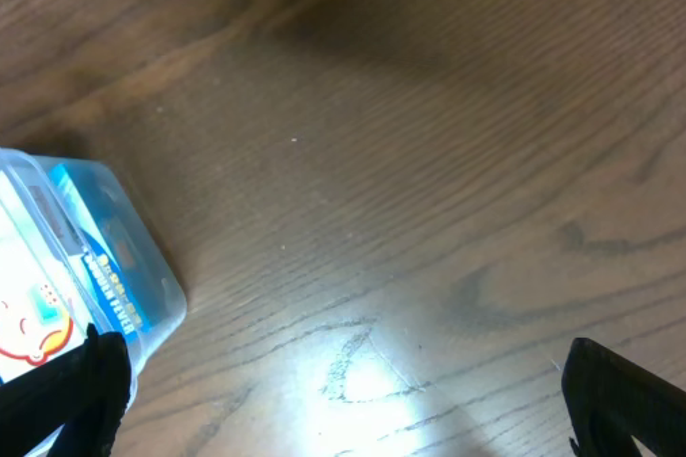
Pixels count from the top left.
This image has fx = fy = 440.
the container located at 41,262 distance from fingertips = 17.3 centimetres
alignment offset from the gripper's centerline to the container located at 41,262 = left by 13.9 centimetres, down by 3.3 centimetres
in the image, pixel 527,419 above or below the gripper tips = below
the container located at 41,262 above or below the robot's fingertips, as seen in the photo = above
